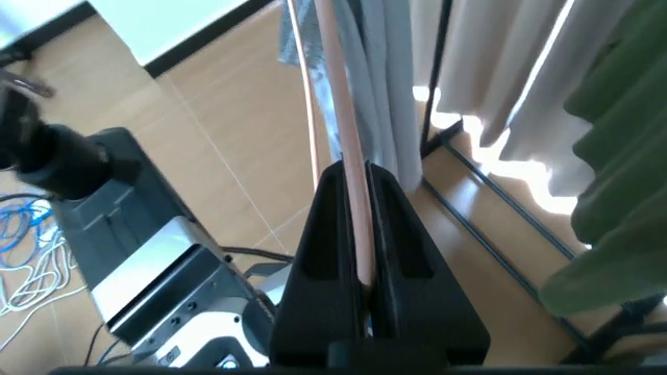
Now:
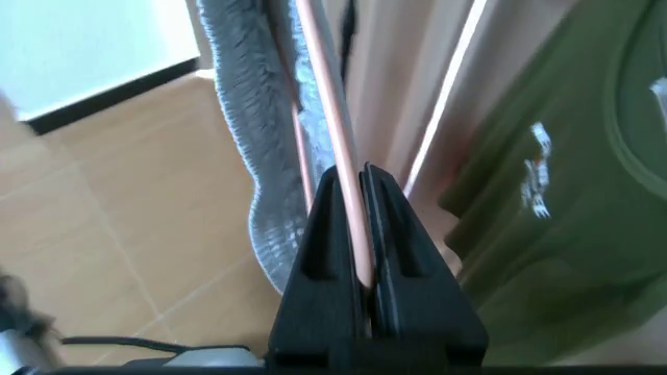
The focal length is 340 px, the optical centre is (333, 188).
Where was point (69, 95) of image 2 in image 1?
[172, 37]
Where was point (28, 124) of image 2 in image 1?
[145, 68]
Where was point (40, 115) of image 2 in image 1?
[153, 58]
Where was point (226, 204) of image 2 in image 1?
[322, 129]
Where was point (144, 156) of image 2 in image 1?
[242, 89]
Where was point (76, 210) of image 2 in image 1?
[193, 142]
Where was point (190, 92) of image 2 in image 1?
[277, 20]
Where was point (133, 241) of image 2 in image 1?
[243, 167]
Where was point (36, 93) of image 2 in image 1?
[147, 38]
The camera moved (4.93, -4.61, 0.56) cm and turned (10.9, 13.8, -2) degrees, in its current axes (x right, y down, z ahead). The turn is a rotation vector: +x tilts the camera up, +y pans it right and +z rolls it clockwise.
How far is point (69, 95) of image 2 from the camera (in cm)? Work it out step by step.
Same point in image 1: (172, 37)
Lens distortion: small
Without the rotation = (172, 37) rotated by (-10.9, -13.8, 2) degrees = (78, 85)
Parallax in y = 85 − 95 = -10 px
Pixels from centre = 85 − 188 = -103 px
Depth = (focal length × move down − pixels from centre × move ahead) ÷ parallax = (340 × (-4.61) − (-103) × 0.56) ÷ (-10) = (-1567.4 − (-57.68)) ÷ (-10) = -1509.72 ÷ (-10) = 151.0 cm
